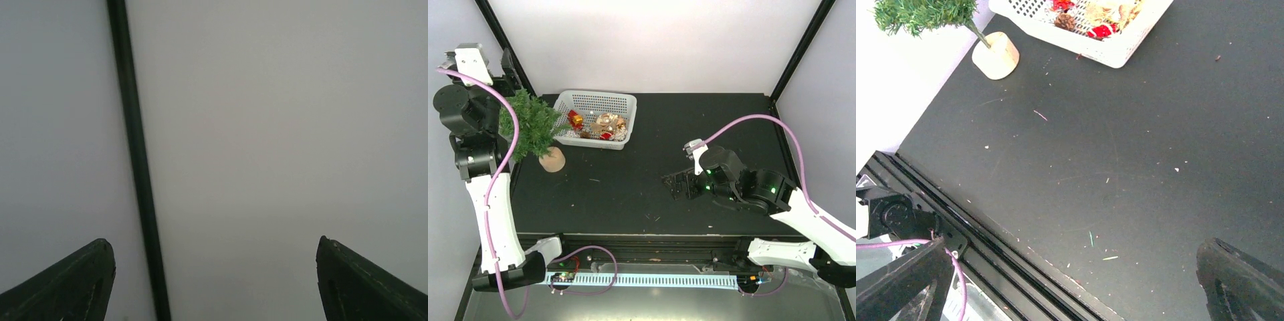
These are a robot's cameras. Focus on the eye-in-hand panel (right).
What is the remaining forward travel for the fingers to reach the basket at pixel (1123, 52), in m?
About 0.415 meters.
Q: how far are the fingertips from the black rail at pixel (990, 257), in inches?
The fingertips are 15.9 inches from the black rail at pixel (990, 257).
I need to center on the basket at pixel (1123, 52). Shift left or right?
From what I can see, right.
